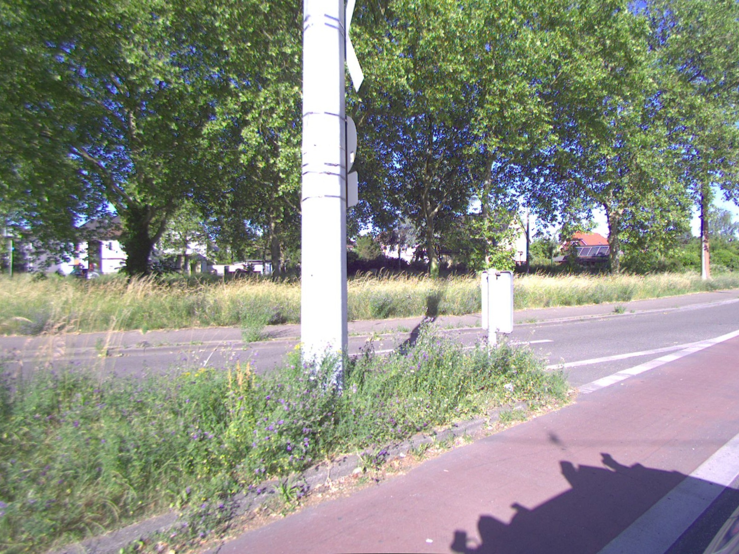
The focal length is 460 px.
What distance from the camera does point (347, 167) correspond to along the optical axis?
16.0 ft

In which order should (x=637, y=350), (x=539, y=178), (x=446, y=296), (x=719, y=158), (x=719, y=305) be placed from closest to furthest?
1. (x=637, y=350)
2. (x=446, y=296)
3. (x=719, y=305)
4. (x=719, y=158)
5. (x=539, y=178)

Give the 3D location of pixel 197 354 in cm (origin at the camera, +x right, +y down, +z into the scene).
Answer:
(-326, 142, 892)

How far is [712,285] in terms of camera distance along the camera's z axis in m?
24.9

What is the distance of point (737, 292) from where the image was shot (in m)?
23.2

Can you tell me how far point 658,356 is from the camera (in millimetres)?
7823

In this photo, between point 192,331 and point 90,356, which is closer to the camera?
point 90,356

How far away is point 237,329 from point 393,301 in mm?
4657

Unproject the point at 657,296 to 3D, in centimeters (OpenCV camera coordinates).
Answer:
(1320, 86, 2035)

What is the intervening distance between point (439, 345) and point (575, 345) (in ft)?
9.13

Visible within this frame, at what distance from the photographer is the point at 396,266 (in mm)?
59538

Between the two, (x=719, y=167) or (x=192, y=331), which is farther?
(x=719, y=167)

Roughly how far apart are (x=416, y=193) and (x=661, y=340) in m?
24.9

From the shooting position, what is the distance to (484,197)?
23.8m

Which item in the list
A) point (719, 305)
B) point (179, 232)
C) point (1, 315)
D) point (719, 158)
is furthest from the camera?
point (179, 232)

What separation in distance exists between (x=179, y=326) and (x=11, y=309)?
3828 millimetres

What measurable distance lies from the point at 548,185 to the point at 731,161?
11.9 m

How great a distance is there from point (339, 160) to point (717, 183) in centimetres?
3023

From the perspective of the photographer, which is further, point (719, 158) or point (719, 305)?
point (719, 158)

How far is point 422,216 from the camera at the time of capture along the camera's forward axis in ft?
125

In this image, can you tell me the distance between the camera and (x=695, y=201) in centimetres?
2558

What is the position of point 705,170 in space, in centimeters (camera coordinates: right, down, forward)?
(1930, -592, 2533)

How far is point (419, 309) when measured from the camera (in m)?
14.2
